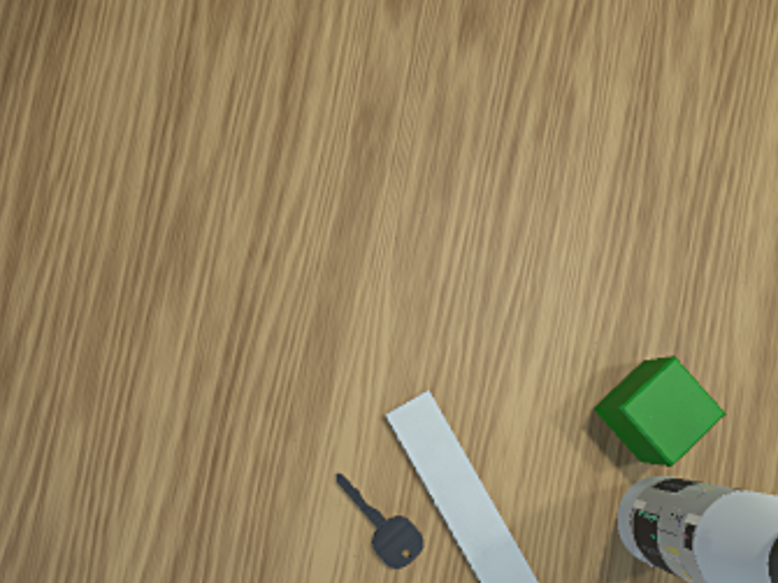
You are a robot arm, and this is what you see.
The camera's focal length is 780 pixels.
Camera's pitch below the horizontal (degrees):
79 degrees
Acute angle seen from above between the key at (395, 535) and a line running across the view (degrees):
49 degrees
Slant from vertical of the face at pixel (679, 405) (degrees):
90 degrees
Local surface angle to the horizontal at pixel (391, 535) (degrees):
1 degree
